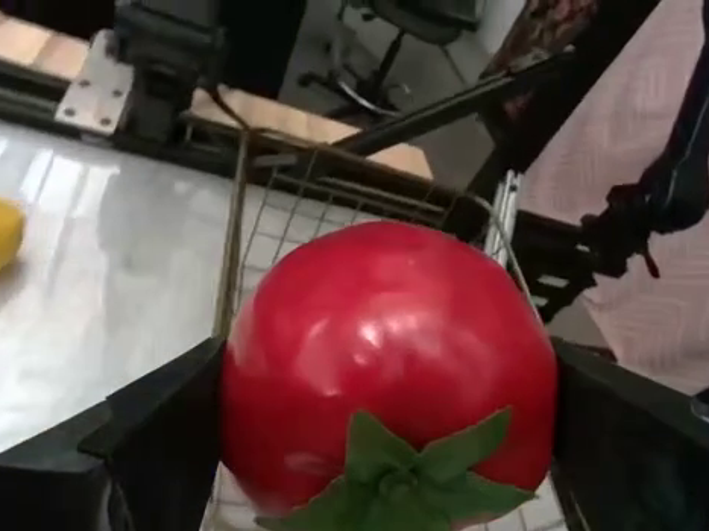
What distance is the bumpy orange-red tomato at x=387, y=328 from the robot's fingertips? about 3.0 centimeters
